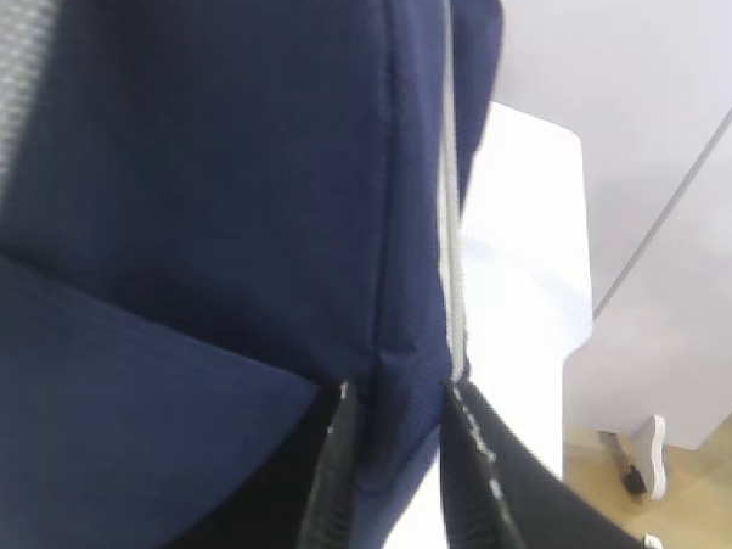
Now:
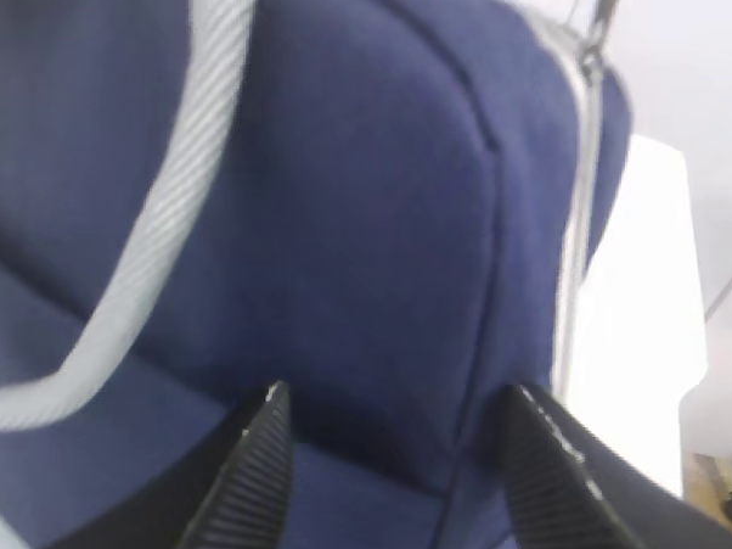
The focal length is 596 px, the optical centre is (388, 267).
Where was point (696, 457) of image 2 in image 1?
[598, 434]
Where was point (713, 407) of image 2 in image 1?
[612, 385]
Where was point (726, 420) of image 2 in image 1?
[625, 397]
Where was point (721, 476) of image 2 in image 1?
[622, 451]
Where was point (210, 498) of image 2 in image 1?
on the gripper
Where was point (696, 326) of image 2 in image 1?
[580, 291]
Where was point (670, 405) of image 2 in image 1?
[552, 364]
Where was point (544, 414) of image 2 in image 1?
on the gripper
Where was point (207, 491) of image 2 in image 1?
on the gripper
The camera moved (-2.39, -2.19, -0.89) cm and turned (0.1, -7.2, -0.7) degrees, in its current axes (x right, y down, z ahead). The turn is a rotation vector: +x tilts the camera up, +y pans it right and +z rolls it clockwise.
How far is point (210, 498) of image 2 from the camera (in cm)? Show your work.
Same point in image 1: it moves with the camera, so can't triangulate
Depth ≈ 7.7 cm
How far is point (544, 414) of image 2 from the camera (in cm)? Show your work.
Same point in image 1: it moves with the camera, so can't triangulate
Depth ≈ 10.0 cm
